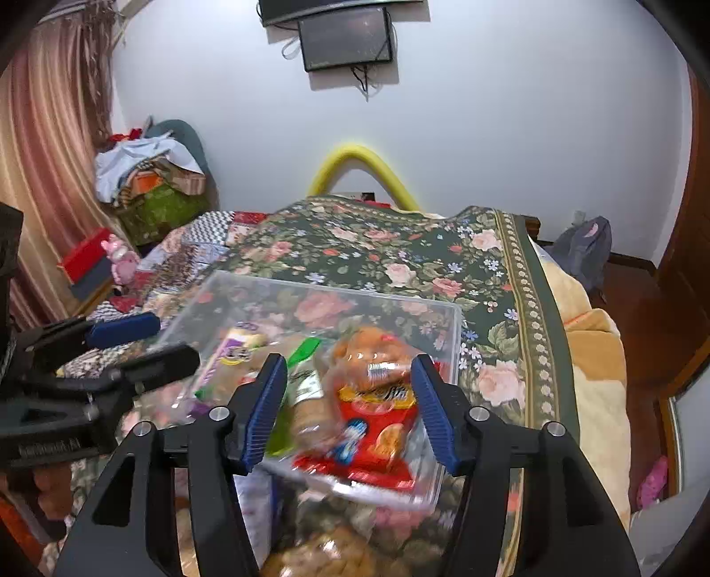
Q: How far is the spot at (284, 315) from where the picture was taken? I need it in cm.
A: Depth: 29.7 centimeters.
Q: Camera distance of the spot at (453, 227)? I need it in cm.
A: 46.4 centimeters, roughly.
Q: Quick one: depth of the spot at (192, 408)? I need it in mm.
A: That's 219 millimeters.
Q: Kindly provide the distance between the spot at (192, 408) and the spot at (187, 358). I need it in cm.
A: I get 14.4 centimeters.
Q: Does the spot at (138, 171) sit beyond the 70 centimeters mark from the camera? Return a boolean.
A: true
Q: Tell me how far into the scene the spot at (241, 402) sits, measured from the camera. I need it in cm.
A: Somewhere near 8.1 centimeters.
